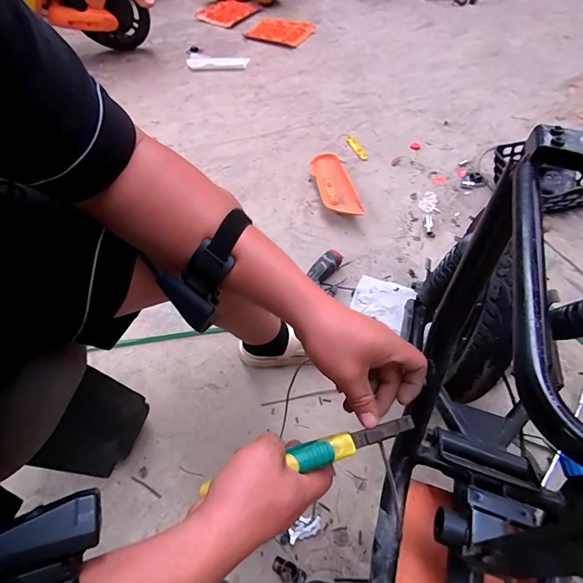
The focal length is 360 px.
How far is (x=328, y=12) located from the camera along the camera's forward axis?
2.242m

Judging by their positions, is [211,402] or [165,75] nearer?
[211,402]

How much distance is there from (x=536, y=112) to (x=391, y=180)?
93.5cm

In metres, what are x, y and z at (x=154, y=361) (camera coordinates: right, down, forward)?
(-0.356, 0.181, 0.928)

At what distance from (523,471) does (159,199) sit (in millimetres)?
548

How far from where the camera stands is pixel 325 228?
46.84 inches

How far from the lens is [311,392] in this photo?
842 millimetres

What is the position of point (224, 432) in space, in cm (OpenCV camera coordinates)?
(-15.1, 32.0, 81.0)

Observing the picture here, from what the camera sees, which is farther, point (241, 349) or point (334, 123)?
point (334, 123)

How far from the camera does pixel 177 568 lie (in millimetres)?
228

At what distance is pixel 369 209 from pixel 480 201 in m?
0.386

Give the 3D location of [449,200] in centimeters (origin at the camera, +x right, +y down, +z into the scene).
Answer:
(55.3, -31.7, 124.9)

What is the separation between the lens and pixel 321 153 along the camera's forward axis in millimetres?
1413

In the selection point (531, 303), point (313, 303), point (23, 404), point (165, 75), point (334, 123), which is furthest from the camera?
point (165, 75)

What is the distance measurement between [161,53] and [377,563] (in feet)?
7.998

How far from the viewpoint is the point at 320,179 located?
1294 mm

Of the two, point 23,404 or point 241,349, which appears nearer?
point 23,404

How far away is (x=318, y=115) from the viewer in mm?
1532

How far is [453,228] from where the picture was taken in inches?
46.00

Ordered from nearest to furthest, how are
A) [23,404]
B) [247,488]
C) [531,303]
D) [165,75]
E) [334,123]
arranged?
1. [531,303]
2. [247,488]
3. [23,404]
4. [334,123]
5. [165,75]

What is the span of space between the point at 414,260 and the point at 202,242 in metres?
0.890

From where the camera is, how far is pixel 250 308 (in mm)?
648

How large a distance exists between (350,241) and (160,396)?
2.352 feet
